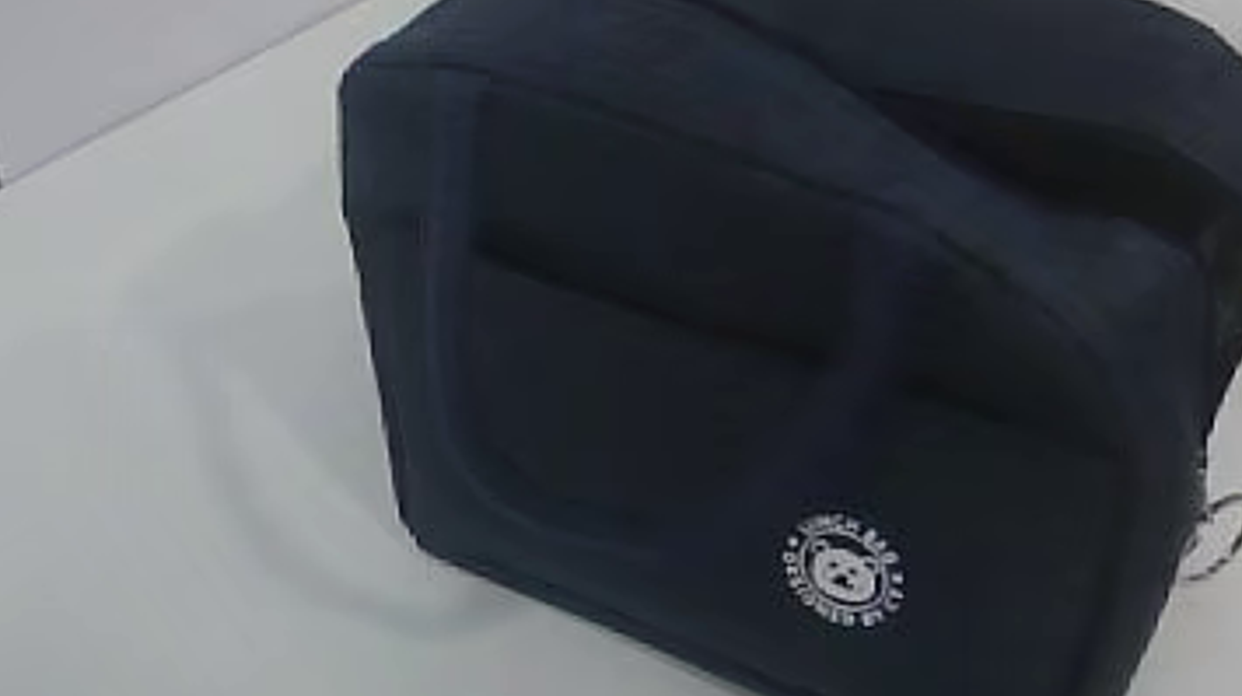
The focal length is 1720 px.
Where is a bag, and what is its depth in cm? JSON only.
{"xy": [788, 299], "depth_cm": 37.5}
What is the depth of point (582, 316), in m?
0.409
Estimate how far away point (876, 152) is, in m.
0.365
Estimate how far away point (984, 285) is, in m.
0.349
